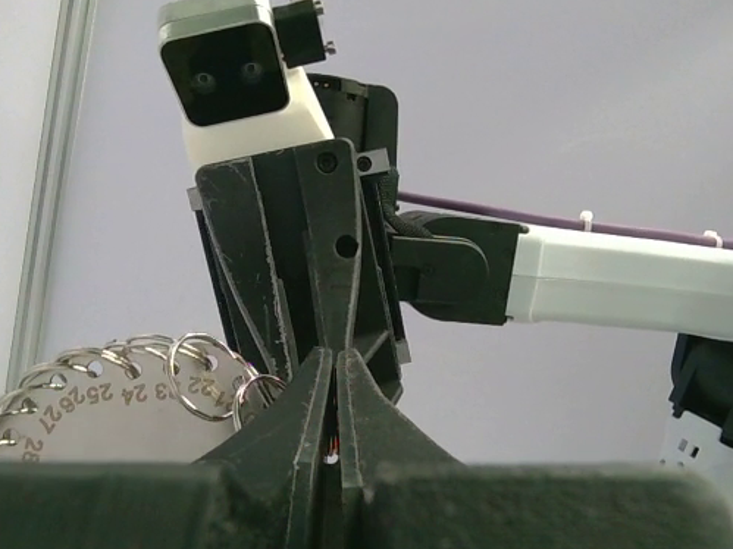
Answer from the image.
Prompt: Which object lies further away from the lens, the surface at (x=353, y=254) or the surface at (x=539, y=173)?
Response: surface at (x=539, y=173)

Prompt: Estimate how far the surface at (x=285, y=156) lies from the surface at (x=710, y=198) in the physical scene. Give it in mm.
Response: 646

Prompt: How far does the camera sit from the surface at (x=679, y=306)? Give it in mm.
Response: 348

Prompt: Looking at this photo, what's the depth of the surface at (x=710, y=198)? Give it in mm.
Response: 682

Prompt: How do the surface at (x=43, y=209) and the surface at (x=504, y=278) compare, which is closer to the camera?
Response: surface at (x=504, y=278)

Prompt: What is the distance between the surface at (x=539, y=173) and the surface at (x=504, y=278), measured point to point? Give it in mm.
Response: 435

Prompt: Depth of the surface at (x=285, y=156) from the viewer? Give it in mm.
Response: 204

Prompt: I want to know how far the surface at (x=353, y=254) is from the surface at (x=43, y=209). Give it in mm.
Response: 765

